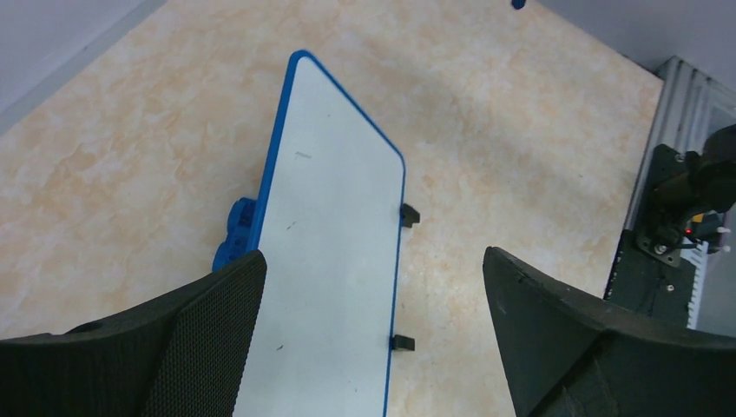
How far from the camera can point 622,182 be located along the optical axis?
56.2 cm

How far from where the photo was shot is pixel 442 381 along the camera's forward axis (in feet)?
1.35

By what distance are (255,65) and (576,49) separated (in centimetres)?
53.3

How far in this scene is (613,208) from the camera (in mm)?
542

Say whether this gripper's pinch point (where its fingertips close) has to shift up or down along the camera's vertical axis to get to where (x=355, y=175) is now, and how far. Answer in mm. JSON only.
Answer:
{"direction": "up", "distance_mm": 51}

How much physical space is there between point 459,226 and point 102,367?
446 mm

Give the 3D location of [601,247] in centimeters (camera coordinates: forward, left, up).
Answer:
(51.6, -31.6, -5.3)

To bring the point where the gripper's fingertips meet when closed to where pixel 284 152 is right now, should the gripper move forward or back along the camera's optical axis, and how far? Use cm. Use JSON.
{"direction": "forward", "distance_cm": 12.1}

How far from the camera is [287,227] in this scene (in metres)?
0.27

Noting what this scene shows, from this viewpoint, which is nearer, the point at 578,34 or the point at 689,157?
the point at 689,157

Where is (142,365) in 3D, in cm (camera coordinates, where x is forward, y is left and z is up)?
(7.1, 4.4, -3.0)

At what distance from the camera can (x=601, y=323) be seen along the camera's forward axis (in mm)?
79

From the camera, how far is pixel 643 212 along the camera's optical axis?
0.54m

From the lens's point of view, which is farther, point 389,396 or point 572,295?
point 389,396

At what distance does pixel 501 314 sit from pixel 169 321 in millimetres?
101

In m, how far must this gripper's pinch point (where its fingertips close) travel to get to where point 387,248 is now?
0.25

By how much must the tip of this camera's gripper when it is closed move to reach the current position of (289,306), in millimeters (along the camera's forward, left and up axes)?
(112, 59, -49)

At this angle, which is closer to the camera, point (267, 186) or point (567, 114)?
point (267, 186)

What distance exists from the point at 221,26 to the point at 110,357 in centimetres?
54.4

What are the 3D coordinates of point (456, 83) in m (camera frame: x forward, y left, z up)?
(0.557, -0.122, 0.186)

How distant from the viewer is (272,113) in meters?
0.48

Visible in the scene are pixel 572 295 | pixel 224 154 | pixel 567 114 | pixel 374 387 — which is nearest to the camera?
pixel 572 295

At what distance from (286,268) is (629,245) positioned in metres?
0.50

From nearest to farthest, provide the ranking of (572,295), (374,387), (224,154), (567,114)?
(572,295) → (374,387) → (224,154) → (567,114)

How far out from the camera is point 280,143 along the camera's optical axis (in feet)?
0.88

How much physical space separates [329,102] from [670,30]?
684mm

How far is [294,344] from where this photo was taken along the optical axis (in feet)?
0.86
